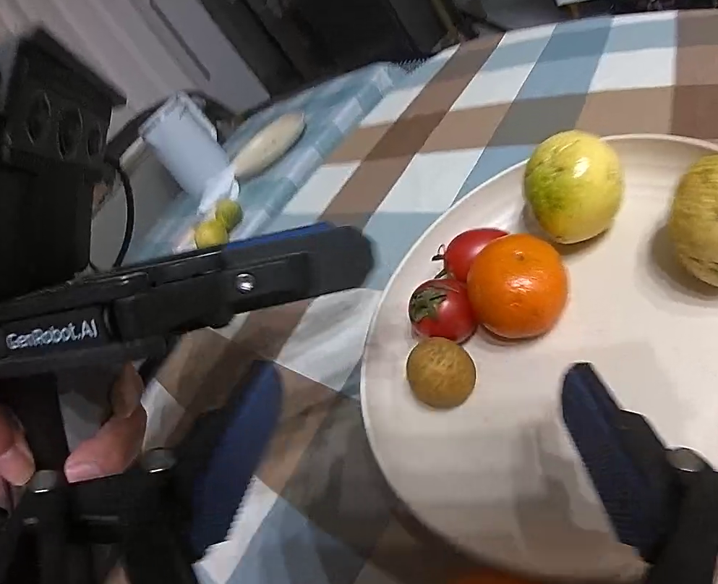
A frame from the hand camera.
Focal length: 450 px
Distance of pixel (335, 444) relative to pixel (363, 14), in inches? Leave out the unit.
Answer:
80.6
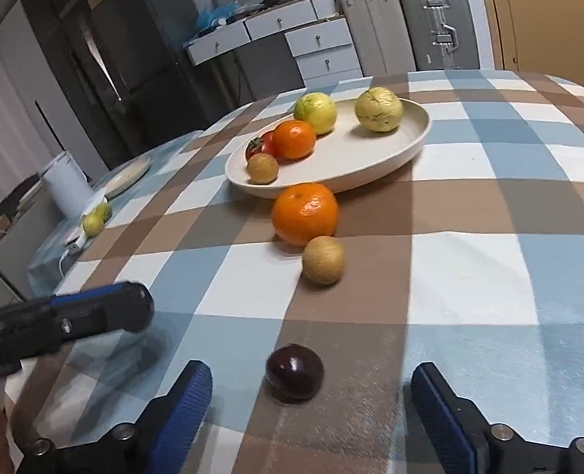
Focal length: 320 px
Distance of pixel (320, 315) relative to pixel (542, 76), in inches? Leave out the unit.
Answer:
22.3
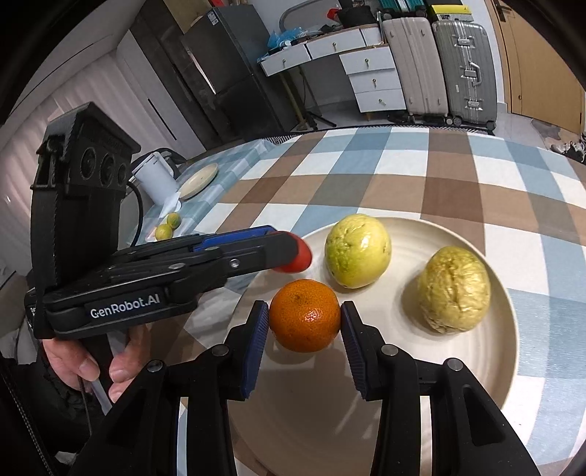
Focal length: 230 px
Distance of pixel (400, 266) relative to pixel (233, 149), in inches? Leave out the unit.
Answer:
37.3
